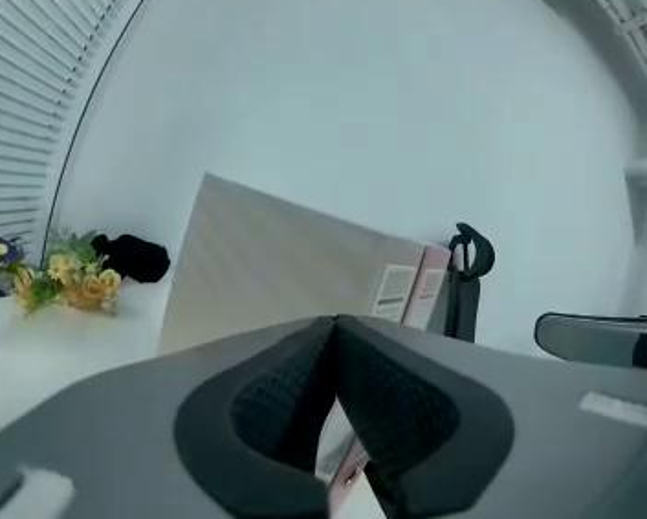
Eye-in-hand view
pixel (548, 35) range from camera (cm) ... 92.3
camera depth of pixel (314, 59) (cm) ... 72.3
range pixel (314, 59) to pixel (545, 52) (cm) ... 134.1
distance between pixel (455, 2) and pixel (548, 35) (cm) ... 74.3
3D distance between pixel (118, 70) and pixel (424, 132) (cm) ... 94.2
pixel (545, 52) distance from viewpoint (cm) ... 93.9
